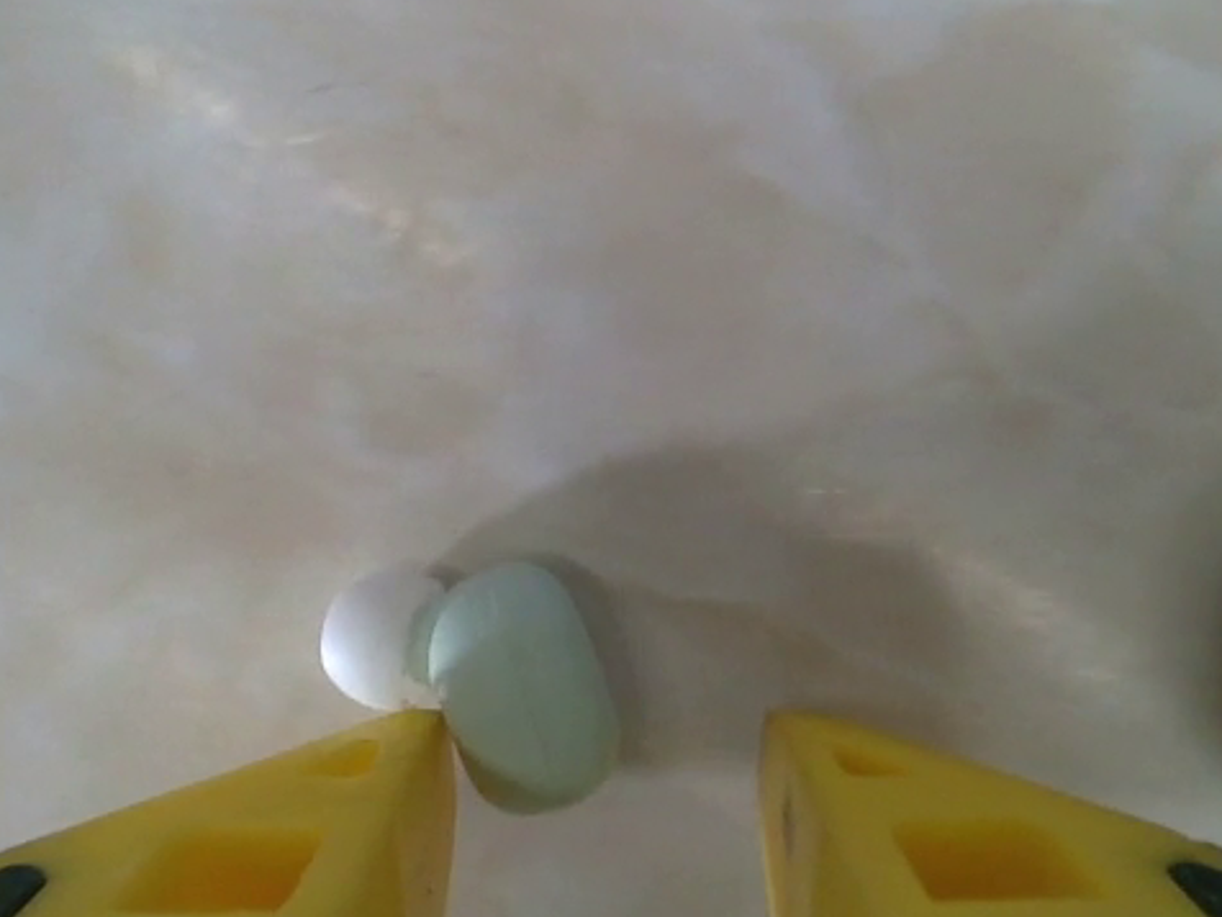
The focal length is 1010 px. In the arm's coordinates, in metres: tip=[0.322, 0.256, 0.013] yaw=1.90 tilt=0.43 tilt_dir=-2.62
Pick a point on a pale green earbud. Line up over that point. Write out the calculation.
Pale green earbud: pixel (527, 687)
Going straight down, the gripper lands at: (616, 751)
Offset right in the image ≈ -0.007 m
Offset up in the image ≈ 0.007 m
Image right, in the arm's axes = (cos(yaw), sin(yaw)) = (cos(1.90), sin(1.90)) = (-0.323, 0.946)
Image up, in the arm's axes = (-sin(yaw), cos(yaw)) = (-0.946, -0.323)
Move = offset right · image right + offset up · image up = -0.007 · (-0.323, 0.946) + 0.007 · (-0.946, -0.323) = (-0.004, -0.009) m
Target = tip + move = (0.322, 0.256) + (-0.004, -0.009) = (0.318, 0.247) m
Length of the move = √((-0.004)² + (-0.009)²) = 0.010 m
Lined up before moving (within 0.02 m)? 0.010 < 0.02, so yes
